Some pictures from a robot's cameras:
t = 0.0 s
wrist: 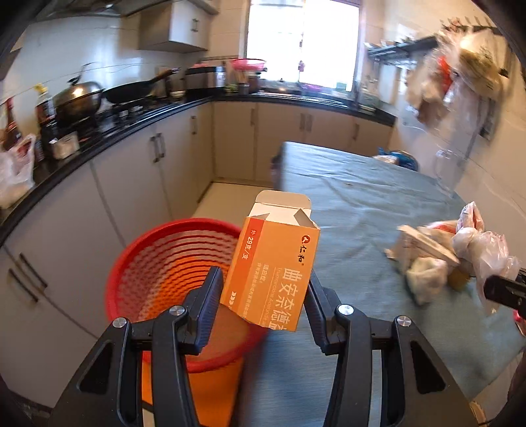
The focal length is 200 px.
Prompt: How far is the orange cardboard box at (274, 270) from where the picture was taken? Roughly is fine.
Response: 102 mm.

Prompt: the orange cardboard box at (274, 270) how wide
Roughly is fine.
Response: 44 mm.

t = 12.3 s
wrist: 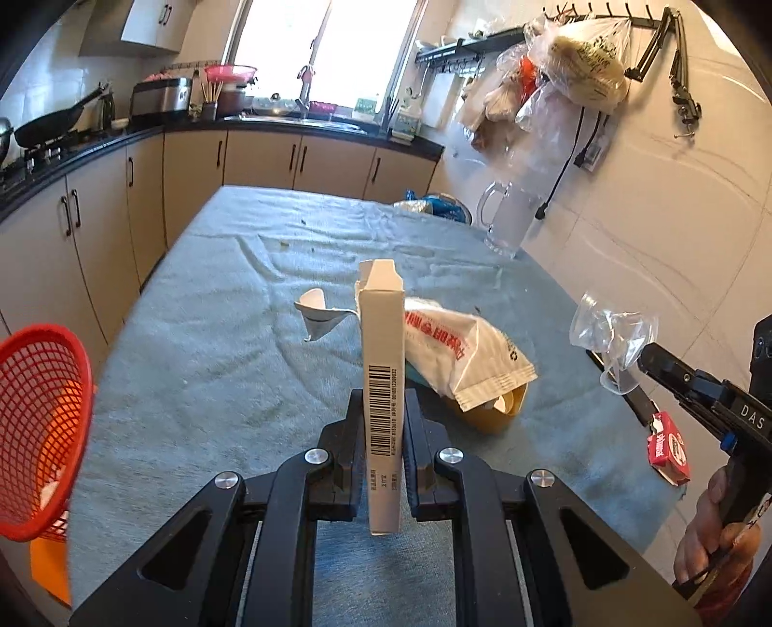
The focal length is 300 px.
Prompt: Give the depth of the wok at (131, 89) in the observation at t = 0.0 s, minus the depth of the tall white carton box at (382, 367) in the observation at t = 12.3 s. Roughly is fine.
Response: 606 mm.

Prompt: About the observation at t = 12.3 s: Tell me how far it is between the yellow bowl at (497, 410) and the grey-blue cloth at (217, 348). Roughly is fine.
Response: 224 mm.

